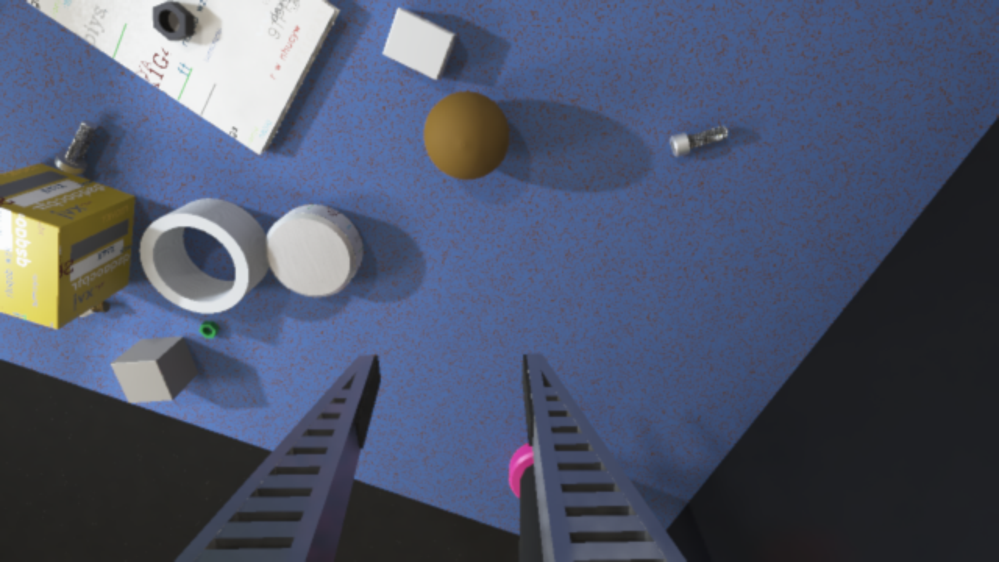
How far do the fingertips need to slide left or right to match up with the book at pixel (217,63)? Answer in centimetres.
Just about 21.1 centimetres to the left.
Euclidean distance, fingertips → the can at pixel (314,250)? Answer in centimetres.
The gap is 37.1 centimetres.
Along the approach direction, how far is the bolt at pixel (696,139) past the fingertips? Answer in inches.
12.8 inches in the pointing direction.
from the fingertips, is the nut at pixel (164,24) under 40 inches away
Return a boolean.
True
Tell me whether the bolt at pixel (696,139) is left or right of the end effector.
Right, as far as I can tell.
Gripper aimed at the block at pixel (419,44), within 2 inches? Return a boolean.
False
